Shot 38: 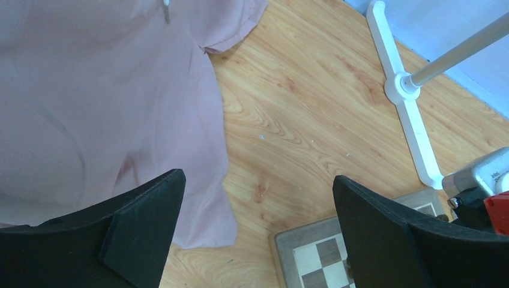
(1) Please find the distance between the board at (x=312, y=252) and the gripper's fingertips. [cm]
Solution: Approx. 22.5 centimetres.
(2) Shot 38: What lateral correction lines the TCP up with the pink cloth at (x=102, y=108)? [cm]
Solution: Left 12.2 centimetres.
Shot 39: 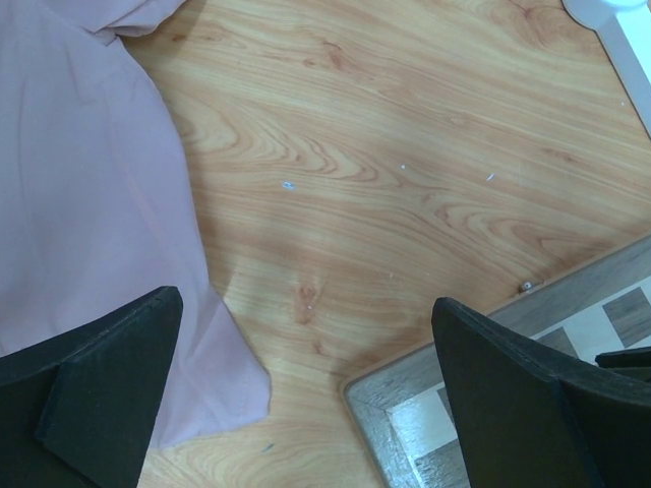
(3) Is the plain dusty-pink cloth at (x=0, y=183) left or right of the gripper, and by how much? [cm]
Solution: Left 15.0 centimetres.
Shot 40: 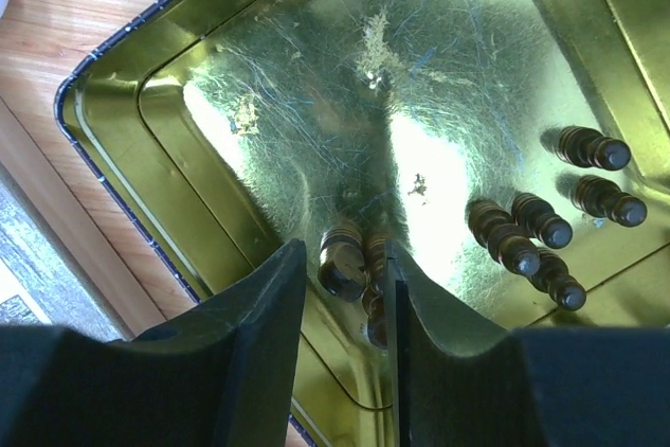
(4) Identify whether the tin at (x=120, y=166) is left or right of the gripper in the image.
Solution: Left.
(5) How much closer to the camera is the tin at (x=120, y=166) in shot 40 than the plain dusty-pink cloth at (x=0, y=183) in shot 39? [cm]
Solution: 7.6 centimetres.
